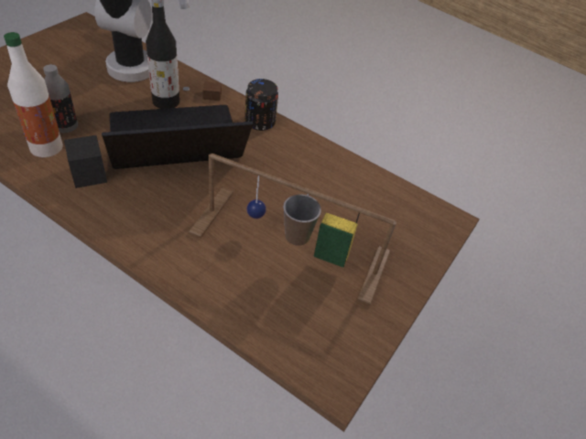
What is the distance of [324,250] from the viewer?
1109 mm

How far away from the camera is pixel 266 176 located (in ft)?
3.525

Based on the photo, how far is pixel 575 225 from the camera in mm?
2616

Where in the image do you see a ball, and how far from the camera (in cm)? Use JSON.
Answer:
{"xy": [256, 208], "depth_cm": 114.3}

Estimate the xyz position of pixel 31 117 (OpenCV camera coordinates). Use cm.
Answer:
(-59.5, -23.3, 121.1)

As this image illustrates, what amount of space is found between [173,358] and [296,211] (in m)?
1.075

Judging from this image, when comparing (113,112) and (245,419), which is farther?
(245,419)

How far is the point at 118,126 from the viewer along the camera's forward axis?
1387 mm

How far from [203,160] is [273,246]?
32.1 cm

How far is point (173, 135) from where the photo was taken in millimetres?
1166

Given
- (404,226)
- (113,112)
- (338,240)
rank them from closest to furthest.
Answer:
1. (338,240)
2. (404,226)
3. (113,112)

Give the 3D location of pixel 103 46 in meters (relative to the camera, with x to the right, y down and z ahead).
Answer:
(-0.591, -0.539, 1.650)

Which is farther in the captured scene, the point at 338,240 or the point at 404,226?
the point at 404,226

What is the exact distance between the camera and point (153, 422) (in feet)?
5.795

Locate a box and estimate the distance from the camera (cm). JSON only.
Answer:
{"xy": [85, 161], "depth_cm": 119.6}

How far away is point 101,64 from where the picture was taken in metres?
1.584

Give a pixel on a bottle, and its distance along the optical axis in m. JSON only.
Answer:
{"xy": [60, 100], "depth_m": 1.296}

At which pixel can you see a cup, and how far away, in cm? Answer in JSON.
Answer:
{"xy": [303, 212], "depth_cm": 109.8}

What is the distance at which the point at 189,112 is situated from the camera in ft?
4.785

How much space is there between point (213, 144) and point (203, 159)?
100mm

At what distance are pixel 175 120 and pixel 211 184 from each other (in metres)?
0.359
